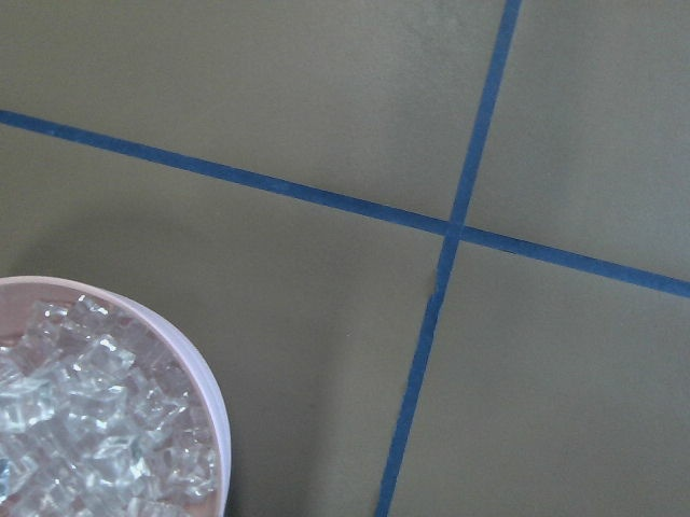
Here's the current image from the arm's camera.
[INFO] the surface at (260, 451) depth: 33.9 cm
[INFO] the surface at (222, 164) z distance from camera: 34.4 cm
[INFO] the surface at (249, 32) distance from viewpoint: 34.4 cm
